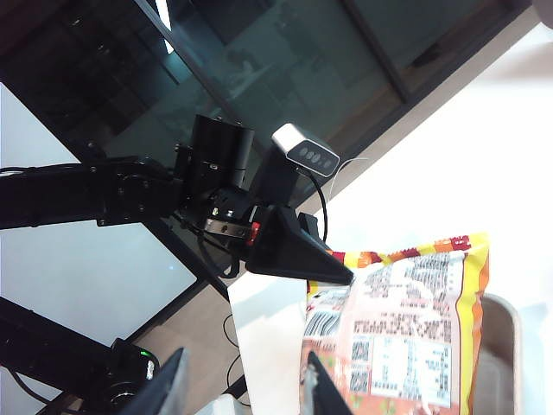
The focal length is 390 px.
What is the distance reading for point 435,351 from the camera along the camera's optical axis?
23.4cm

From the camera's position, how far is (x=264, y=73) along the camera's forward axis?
2.761 m

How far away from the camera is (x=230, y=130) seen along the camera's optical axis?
0.374 meters

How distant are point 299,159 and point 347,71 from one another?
2.749m

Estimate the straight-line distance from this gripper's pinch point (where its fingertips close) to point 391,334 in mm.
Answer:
179

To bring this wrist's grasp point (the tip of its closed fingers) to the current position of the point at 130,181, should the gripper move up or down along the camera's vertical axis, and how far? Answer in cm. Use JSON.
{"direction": "up", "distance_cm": 6.0}

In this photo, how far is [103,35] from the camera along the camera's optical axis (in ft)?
8.095

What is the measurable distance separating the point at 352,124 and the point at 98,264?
2.337 meters

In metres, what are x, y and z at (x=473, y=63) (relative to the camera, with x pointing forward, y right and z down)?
(2.855, 1.384, -1.031)

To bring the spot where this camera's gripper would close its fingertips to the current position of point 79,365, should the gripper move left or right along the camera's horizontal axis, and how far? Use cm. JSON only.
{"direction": "left", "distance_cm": 20.3}

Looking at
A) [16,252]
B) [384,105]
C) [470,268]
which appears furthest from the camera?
[384,105]

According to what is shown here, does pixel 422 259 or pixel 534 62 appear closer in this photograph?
pixel 422 259

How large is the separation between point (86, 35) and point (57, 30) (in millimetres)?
169

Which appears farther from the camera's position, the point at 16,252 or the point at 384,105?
the point at 384,105

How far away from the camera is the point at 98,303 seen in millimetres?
1067

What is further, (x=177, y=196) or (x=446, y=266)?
(x=177, y=196)

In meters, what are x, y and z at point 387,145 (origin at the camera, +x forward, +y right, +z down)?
(2.769, 0.746, -0.426)

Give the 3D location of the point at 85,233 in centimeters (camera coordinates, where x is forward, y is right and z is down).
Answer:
(101.1, -50.0, 7.1)

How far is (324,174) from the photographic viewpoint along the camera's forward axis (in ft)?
1.198

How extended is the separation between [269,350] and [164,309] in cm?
68.4

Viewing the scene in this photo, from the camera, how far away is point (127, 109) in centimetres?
261.3

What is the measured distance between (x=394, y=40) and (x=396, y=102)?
1.446 ft

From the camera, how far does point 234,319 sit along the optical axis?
0.639 meters

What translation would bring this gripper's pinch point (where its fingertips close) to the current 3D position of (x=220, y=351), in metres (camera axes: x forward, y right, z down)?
(1.934, -0.304, 0.710)

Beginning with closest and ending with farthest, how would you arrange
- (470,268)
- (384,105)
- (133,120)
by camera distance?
(470,268)
(133,120)
(384,105)

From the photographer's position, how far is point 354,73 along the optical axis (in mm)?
2887

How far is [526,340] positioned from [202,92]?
104.17 inches
